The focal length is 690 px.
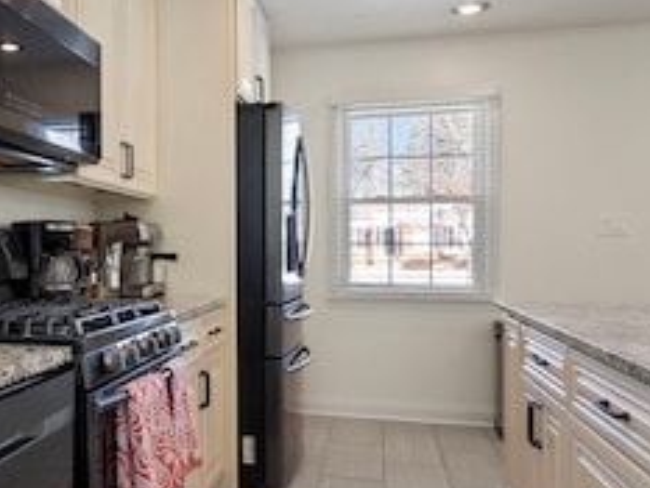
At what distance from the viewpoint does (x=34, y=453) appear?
119 cm

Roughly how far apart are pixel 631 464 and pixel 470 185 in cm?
330

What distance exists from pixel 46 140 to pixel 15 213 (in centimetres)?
68

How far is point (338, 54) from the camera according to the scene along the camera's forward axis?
4.77 metres

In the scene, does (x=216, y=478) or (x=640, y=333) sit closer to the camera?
(x=640, y=333)

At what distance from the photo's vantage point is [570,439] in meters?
2.05

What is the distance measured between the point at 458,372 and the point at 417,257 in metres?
0.77

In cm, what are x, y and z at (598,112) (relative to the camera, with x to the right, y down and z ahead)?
(155, -77, 469)

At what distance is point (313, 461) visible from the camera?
3686 mm

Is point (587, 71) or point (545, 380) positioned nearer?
point (545, 380)

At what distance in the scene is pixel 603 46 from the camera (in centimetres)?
470

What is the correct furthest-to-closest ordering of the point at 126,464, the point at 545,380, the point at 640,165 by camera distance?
the point at 640,165
the point at 545,380
the point at 126,464

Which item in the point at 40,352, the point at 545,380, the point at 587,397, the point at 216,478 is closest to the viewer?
the point at 40,352

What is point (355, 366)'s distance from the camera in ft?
15.4

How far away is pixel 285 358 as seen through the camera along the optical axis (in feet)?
10.5

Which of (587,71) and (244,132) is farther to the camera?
(587,71)

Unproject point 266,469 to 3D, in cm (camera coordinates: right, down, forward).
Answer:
(-29, 102, 310)

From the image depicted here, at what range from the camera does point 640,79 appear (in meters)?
4.70

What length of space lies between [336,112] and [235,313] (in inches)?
81.2

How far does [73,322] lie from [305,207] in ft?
7.25

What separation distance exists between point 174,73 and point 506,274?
2558 mm

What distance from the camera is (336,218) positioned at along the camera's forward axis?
4.76 metres

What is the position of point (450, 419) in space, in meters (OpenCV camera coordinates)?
(0.73, 1.13, 4.64)
